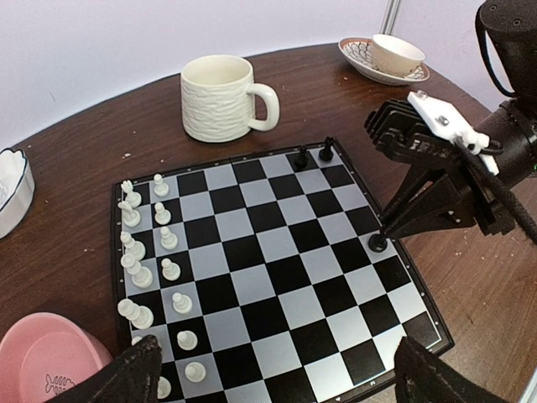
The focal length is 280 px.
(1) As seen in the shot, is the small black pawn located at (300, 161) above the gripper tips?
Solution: Yes.
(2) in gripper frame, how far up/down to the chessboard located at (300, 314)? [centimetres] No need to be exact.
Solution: In the end effector's frame, the vertical correction needed to align with the chessboard located at (300, 314) is 8 centimetres down.
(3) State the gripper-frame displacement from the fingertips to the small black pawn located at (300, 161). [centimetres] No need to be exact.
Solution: Move the gripper 2 centimetres right, 1 centimetre up and 25 centimetres forward.
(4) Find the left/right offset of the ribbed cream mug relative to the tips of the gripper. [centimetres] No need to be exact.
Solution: That's 7 centimetres left.
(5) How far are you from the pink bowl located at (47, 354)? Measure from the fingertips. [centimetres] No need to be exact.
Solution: Close to 24 centimetres.
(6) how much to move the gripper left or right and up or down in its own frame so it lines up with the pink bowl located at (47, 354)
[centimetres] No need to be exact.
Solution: The sideways and vertical offset from the gripper's axis to the pink bowl located at (47, 354) is 21 centimetres left and 11 centimetres down.
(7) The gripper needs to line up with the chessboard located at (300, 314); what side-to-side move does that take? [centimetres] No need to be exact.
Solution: Looks like 2 centimetres right.
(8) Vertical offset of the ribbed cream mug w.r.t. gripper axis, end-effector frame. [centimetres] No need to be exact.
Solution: It's 9 centimetres up.
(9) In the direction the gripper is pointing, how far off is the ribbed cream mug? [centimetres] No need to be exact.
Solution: Roughly 26 centimetres.
